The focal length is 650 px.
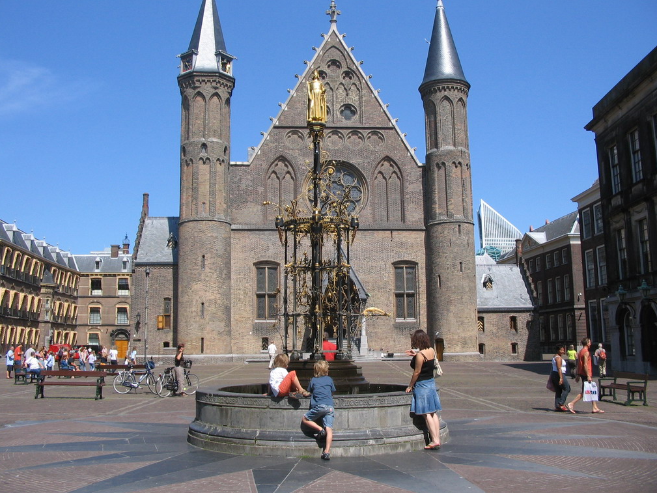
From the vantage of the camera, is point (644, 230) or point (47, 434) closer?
point (47, 434)

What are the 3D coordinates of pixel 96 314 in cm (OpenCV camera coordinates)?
(-2735, 804, 7634)

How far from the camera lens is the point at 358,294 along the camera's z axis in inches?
1547

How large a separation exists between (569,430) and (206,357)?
2887 cm

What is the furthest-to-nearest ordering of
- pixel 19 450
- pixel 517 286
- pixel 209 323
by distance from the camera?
pixel 517 286 → pixel 209 323 → pixel 19 450

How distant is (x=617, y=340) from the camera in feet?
92.6

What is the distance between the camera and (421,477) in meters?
7.60

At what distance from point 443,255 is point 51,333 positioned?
146 feet

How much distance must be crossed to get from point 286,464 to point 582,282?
5109 cm

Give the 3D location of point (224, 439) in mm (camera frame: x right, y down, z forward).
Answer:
(-1501, 2786, 9351)

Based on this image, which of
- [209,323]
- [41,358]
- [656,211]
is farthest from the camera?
[209,323]

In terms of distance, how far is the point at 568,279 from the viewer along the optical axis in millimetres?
55501

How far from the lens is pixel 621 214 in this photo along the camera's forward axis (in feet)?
90.5

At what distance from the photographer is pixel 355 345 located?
39.3 m

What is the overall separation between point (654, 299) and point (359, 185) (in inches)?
830

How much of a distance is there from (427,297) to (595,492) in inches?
1338

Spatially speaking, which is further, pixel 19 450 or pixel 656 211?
pixel 656 211

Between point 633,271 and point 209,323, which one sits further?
point 209,323

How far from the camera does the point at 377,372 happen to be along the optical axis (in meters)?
27.5

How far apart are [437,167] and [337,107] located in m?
7.75

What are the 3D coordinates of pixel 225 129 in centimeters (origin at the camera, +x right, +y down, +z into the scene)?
(-649, -740, 4096)

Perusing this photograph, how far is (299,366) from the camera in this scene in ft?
35.9

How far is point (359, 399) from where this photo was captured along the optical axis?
9.17 m
